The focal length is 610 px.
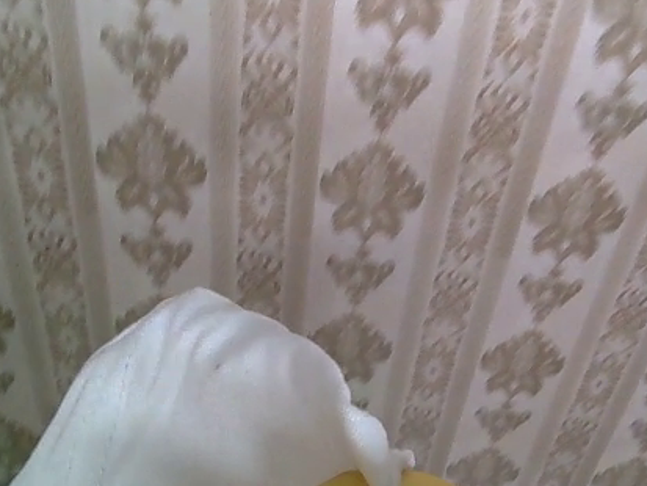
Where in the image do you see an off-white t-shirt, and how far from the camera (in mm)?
(182, 435), 127 mm

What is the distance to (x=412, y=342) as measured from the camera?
46.7 centimetres

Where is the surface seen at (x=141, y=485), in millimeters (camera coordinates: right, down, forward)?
(-39, 52, 131)

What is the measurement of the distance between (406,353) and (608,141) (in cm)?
21.3

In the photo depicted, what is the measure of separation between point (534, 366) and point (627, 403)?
98mm

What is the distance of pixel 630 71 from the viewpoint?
35.6 centimetres

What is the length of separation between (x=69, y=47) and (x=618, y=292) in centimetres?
39.8

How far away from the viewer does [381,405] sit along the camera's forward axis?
501 mm

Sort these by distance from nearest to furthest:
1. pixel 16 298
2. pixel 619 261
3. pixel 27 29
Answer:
1. pixel 27 29
2. pixel 619 261
3. pixel 16 298

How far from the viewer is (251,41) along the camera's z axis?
359mm

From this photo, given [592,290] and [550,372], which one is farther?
[550,372]

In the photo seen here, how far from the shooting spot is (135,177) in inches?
15.94

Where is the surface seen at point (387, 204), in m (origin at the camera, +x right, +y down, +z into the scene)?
(0.043, -0.025, 0.407)

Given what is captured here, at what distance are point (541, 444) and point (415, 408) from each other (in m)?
0.125

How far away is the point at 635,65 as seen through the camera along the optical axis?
1.160 feet

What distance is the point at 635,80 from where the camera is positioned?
35.8 cm

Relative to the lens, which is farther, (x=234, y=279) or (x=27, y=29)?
(x=234, y=279)

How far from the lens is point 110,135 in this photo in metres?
0.391
